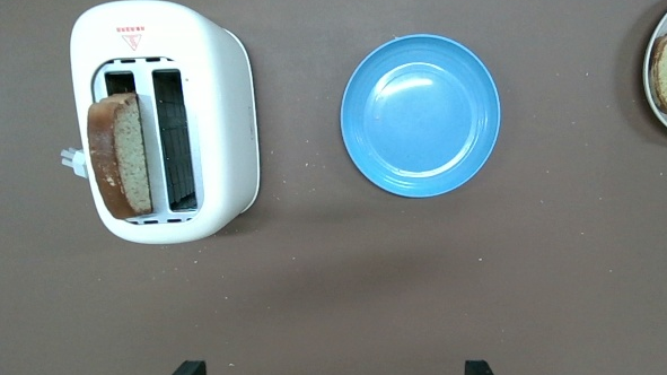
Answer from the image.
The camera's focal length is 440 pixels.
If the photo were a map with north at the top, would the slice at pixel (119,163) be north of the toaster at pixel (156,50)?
No.
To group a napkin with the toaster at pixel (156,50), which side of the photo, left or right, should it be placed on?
Left.
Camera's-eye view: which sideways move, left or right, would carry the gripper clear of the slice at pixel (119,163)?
Right.
